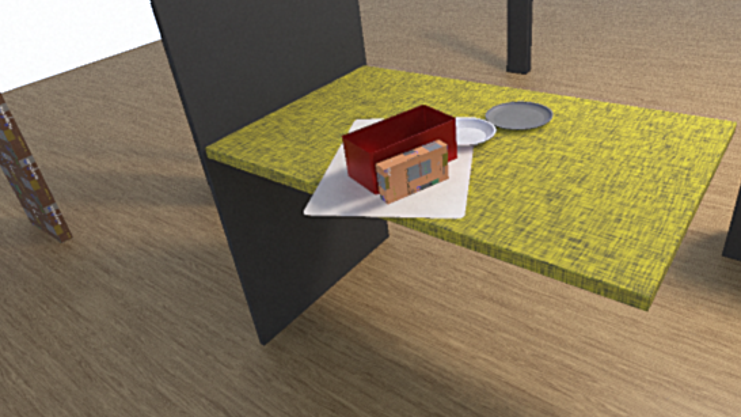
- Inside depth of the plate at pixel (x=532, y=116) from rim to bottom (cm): 0.9
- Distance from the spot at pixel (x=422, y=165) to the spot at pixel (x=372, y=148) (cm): 16.5
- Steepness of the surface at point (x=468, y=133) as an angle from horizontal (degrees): 1
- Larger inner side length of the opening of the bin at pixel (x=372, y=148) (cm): 21.7
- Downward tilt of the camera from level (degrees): 33
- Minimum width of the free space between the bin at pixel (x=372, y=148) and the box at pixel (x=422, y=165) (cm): 1.8
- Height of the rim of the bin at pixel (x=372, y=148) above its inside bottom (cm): 9.3
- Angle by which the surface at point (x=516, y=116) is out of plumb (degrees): 90
